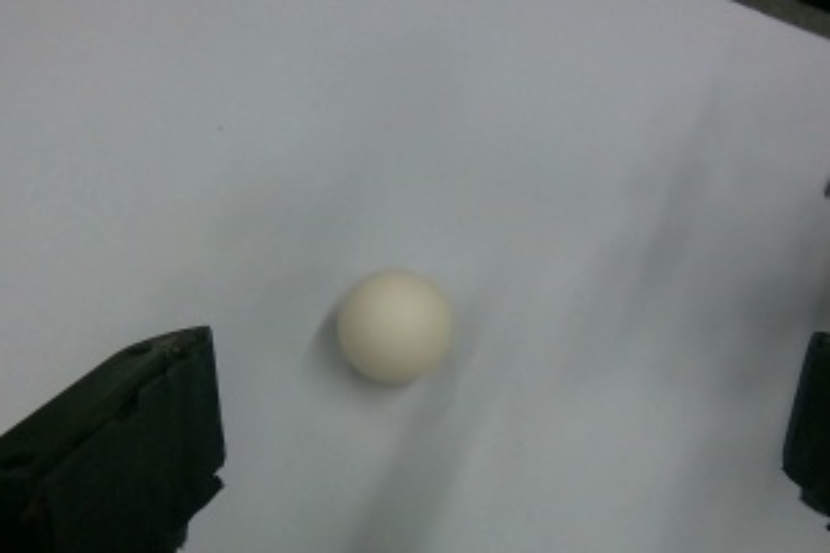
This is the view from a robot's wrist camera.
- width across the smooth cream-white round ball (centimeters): 3.9
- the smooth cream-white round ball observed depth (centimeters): 19.8
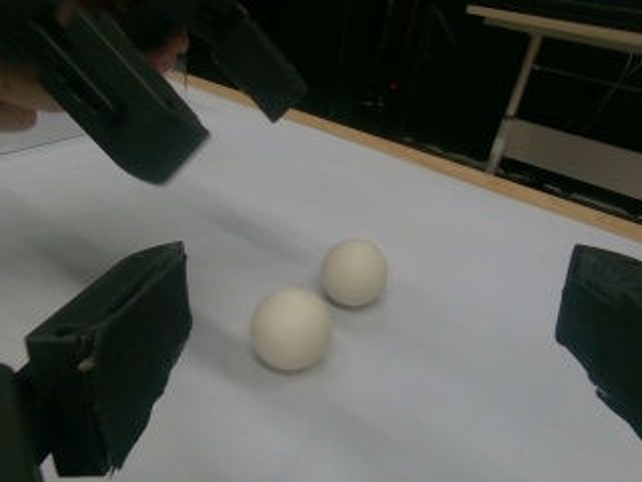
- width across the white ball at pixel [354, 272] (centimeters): 3.7
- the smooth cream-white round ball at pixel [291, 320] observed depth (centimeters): 20.0
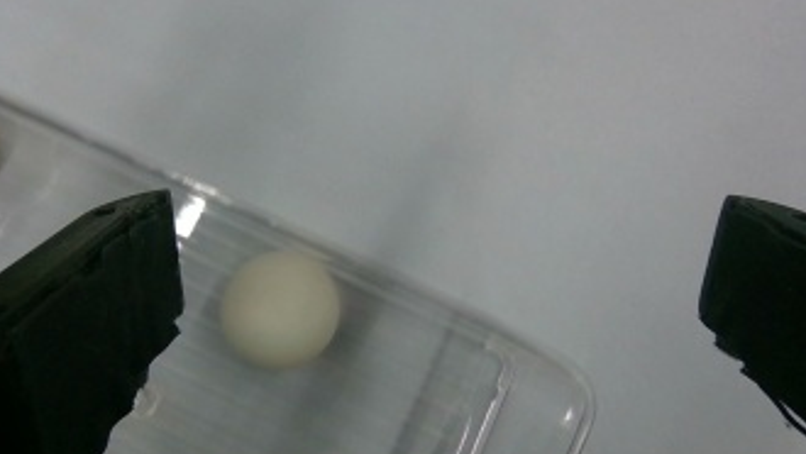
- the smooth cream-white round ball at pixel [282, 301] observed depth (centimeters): 18.2
